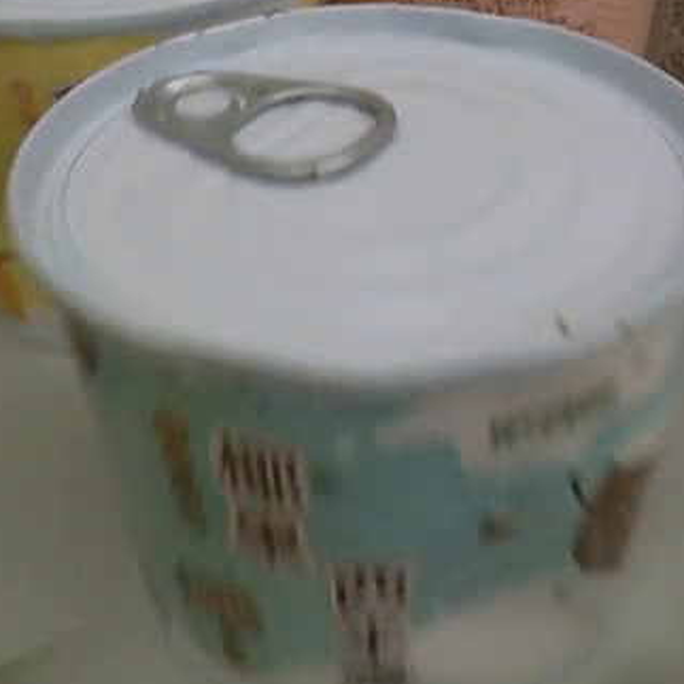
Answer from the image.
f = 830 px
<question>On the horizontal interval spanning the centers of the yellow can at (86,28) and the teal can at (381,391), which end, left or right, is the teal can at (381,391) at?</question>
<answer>right</answer>
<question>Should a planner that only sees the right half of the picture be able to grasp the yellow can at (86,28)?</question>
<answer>no</answer>
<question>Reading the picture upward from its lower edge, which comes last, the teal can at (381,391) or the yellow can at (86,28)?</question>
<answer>the yellow can</answer>
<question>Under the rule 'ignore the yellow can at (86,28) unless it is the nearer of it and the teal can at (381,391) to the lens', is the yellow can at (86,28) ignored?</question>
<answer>yes</answer>
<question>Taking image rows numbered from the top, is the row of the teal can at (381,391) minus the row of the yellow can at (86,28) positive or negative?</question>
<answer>positive</answer>
